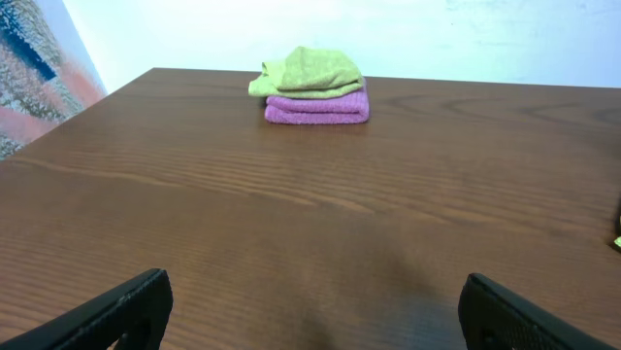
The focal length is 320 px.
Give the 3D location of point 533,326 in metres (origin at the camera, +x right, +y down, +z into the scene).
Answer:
(0.046, 0.031, 0.065)

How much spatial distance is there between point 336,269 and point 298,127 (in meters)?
0.242

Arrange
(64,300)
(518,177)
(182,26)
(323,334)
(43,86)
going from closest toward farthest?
(323,334)
(64,300)
(518,177)
(182,26)
(43,86)

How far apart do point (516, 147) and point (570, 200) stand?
0.096 m

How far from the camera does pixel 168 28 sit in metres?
0.640

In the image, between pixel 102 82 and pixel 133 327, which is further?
pixel 102 82

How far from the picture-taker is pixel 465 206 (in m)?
0.320

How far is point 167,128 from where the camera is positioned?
1.561ft

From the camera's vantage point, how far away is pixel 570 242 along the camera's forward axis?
0.912 ft

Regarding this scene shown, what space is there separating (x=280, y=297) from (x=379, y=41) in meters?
0.482

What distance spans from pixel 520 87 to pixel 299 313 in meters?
0.512

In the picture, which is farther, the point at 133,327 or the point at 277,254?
the point at 277,254

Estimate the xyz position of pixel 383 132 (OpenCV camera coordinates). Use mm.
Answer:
(98, -59, 435)

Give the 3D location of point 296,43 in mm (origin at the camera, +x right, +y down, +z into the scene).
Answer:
(-31, -252, 601)

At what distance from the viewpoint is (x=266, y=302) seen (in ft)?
0.825

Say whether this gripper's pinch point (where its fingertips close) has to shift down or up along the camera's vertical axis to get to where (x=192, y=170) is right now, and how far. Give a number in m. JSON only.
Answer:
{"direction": "up", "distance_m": 0.040}

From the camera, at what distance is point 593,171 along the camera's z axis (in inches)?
13.73

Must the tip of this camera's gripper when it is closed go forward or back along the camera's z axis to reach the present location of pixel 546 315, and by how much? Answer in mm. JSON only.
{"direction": "back", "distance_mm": 27}

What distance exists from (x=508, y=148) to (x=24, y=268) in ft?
1.759

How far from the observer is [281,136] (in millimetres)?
441

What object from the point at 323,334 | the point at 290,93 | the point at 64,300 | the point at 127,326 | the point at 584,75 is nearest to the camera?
the point at 127,326

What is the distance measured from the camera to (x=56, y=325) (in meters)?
0.061

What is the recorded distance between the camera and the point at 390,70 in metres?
0.591

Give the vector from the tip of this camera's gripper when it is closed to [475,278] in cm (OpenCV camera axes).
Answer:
(4.7, -0.5, -0.7)

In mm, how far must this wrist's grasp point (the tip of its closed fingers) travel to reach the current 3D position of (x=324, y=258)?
190

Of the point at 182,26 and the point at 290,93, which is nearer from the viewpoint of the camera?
the point at 290,93

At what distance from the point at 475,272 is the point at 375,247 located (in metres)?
0.084
